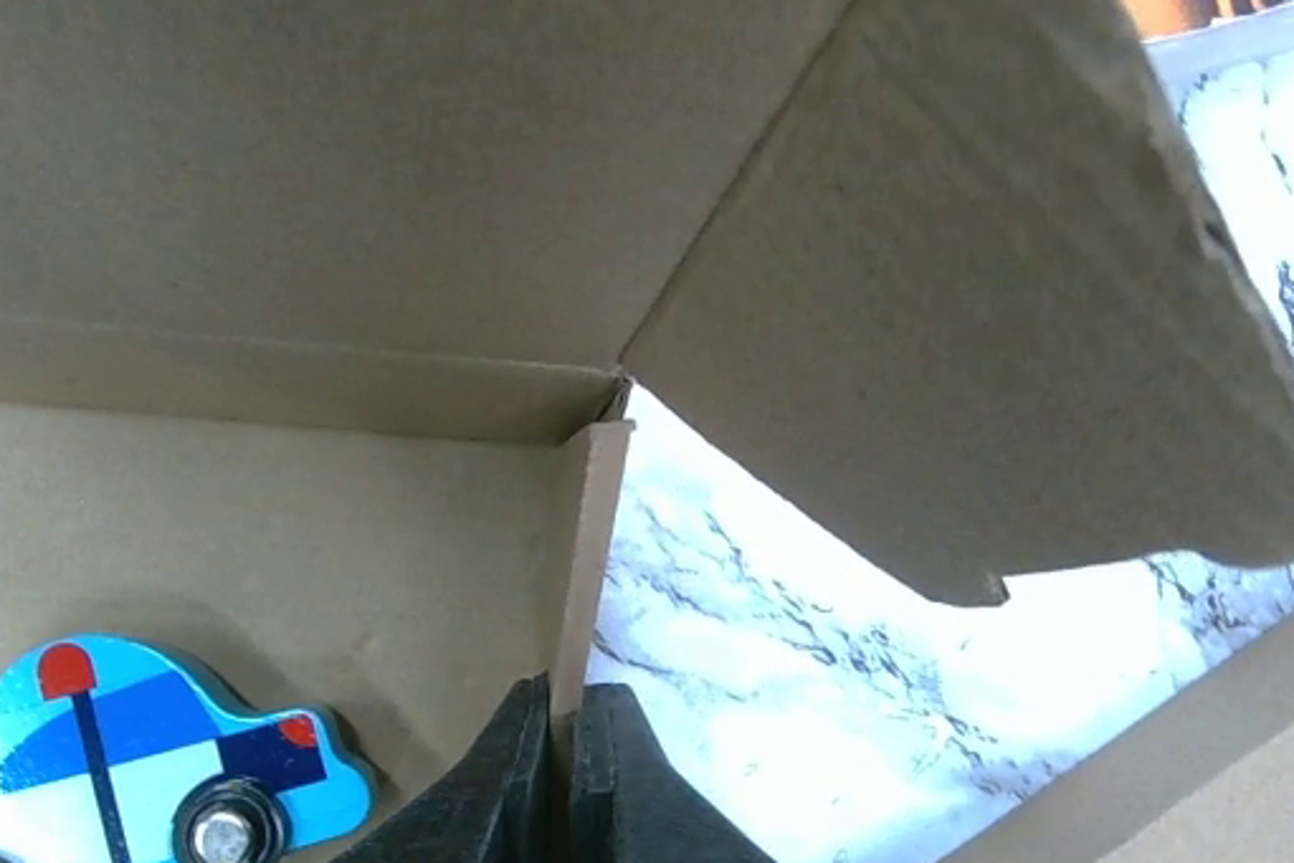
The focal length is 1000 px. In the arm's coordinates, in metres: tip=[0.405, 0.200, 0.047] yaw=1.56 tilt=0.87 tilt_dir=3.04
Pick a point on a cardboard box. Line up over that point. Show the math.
Cardboard box: at (1259, 798)
Spot straight below the gripper: (557, 677)
Gap right in the image ≈ 0.112 m
Gap up in the image ≈ -0.019 m
Image right, in the arm's axes = (cos(yaw), sin(yaw)) = (cos(1.56), sin(1.56)) = (0.011, 1.000)
Image up, in the arm's axes = (-sin(yaw), cos(yaw)) = (-1.000, 0.011)
Move = gap right × image right + gap up × image up = 0.112 × (0.011, 1.000) + (-0.019) × (-1.000, 0.011) = (0.020, 0.112) m
Target = tip + move = (0.405, 0.200) + (0.020, 0.112) = (0.425, 0.312) m
Length of the move = √(0.020² + 0.112²) = 0.114 m
Lined up already (within 0.02 m)? 0.114 ≥ 0.02, so no
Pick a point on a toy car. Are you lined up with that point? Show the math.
Toy car: at (112, 760)
Spot straight below the gripper: (557, 677)
Gap right in the image ≈ -0.069 m
Gap up in the image ≈ -0.009 m
Image right, in the arm's axes = (cos(yaw), sin(yaw)) = (cos(1.56), sin(1.56)) = (0.011, 1.000)
Image up, in the arm's axes = (-sin(yaw), cos(yaw)) = (-1.000, 0.011)
Move = gap right × image right + gap up × image up = -0.069 × (0.011, 1.000) + (-0.009) × (-1.000, 0.011) = (0.008, -0.069) m
Target = tip + move = (0.405, 0.200) + (0.008, -0.069) = (0.413, 0.131) m
Length of the move = √(0.008² + (-0.069)²) = 0.069 m
Lined up (within 0.02 m)? 0.069 ≥ 0.02, so no
